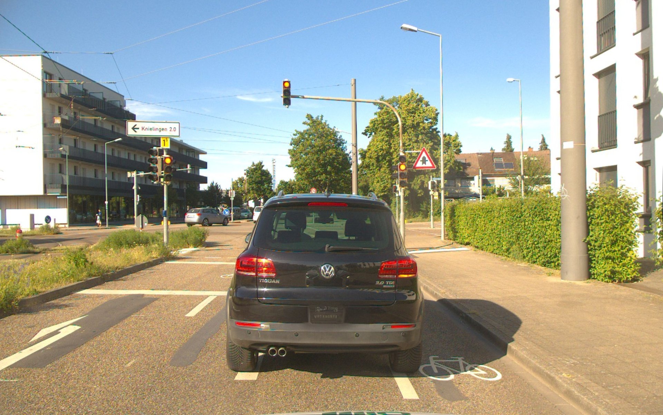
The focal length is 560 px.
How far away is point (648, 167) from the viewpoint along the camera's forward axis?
50.2 feet

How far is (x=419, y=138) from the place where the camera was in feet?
162

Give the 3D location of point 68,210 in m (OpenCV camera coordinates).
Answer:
(-26.62, 0.59, 55.30)

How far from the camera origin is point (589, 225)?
439 inches

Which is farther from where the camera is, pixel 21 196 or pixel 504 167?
pixel 504 167

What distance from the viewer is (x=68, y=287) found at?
985 centimetres

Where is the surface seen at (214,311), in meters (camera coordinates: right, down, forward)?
(-1.84, 1.54, 8.40)

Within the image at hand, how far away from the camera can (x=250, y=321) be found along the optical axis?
463 cm

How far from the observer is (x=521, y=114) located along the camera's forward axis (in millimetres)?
31692

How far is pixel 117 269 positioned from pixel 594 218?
991cm

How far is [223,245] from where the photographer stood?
23183 millimetres

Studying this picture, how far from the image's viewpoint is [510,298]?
8.86 metres

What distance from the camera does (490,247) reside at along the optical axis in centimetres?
1749

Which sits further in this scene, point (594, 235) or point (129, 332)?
point (594, 235)

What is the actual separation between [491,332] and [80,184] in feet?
211

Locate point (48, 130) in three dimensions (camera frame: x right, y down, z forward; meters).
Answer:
(-29.15, -7.11, 56.41)

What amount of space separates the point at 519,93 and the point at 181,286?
25.6m

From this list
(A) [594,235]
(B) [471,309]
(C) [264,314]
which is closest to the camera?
(C) [264,314]

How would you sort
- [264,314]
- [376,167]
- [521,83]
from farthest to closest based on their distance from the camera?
1. [376,167]
2. [521,83]
3. [264,314]

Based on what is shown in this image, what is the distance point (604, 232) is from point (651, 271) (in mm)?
1429

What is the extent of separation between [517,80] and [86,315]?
95.7ft

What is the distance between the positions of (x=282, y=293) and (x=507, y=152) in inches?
2982

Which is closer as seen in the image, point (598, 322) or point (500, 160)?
point (598, 322)
